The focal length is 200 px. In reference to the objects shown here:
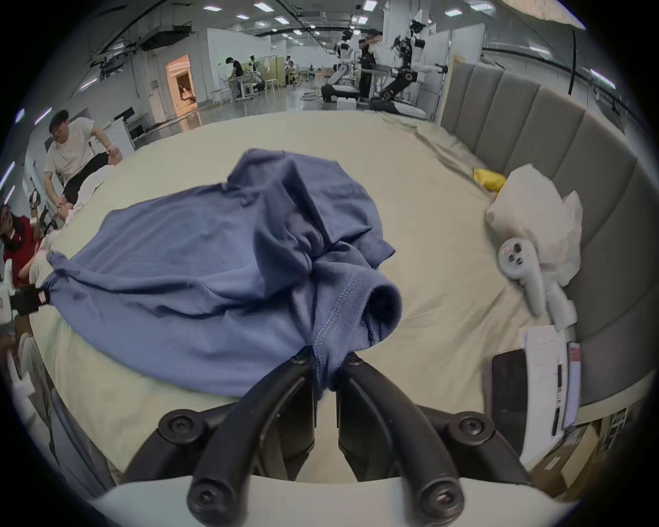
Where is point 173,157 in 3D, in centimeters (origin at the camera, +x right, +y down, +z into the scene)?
(-51.1, -34.6, 43.8)

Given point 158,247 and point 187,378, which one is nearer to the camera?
point 187,378

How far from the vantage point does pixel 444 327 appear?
19.0cm

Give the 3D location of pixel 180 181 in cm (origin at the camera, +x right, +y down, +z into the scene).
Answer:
(-35.3, -19.4, 34.4)

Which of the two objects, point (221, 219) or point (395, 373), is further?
point (221, 219)

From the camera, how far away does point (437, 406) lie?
142mm

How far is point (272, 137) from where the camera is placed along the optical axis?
1.495 feet

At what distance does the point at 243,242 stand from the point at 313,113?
0.691 metres

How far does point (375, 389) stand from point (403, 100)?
9.370 ft

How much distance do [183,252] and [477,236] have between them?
456 mm

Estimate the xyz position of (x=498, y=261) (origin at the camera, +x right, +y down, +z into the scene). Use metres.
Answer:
(0.276, -0.004, 0.241)

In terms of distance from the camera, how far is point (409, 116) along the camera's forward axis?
5.429 ft

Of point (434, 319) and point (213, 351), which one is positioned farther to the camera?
point (434, 319)

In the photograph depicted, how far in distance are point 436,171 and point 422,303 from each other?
34.3 centimetres

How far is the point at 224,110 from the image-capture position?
297.4 cm

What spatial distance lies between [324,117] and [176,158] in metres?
0.529

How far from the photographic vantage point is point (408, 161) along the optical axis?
1.281ft

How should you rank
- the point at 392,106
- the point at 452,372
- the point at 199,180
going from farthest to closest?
the point at 392,106, the point at 199,180, the point at 452,372

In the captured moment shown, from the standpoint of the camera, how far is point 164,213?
255mm

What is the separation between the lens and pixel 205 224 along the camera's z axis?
24.0 centimetres

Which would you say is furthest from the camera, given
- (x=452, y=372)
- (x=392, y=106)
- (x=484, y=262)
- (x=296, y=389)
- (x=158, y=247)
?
(x=392, y=106)

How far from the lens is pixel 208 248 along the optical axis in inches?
8.67

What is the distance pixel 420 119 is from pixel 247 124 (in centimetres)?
209.8
